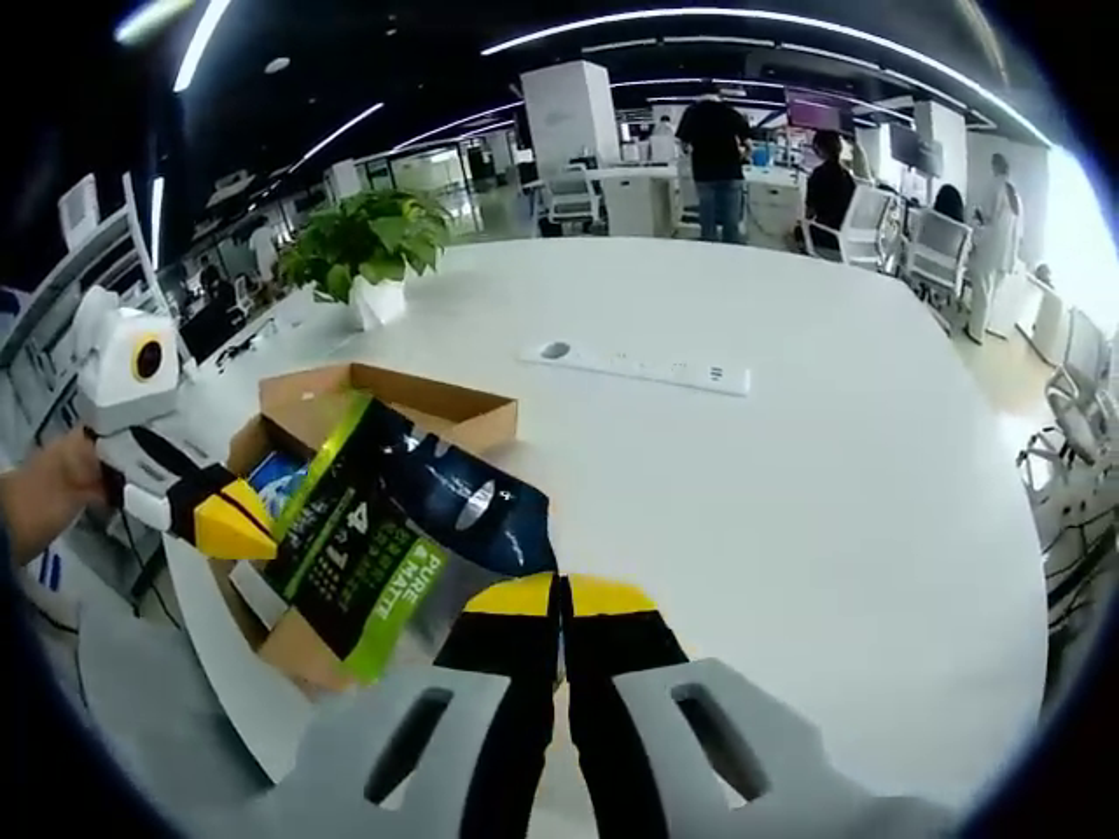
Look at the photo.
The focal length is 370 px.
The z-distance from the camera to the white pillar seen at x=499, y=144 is 4822 mm.
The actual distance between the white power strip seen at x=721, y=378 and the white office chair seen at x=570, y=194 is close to 3053 mm.
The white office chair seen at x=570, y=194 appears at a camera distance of 2812 mm.
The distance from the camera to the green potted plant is 563 mm.
